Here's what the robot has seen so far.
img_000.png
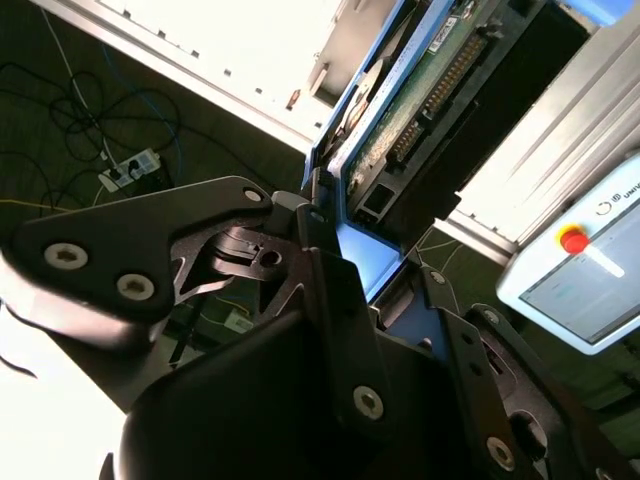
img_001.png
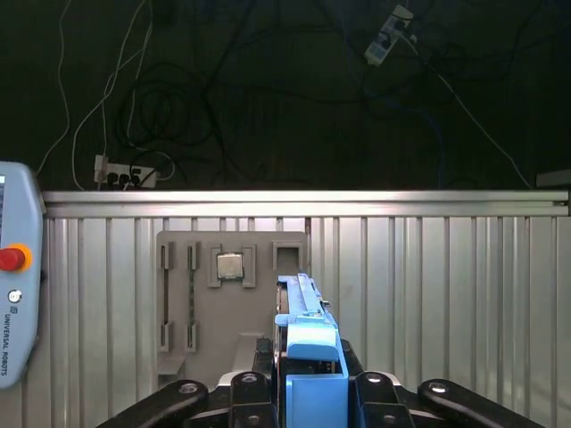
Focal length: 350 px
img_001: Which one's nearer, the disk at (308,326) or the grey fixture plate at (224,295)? disk
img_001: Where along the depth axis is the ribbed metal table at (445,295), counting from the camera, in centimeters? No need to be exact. 50
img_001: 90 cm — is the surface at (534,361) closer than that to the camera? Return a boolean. true
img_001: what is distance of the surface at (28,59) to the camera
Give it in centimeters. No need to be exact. 129
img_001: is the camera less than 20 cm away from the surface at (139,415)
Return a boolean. true
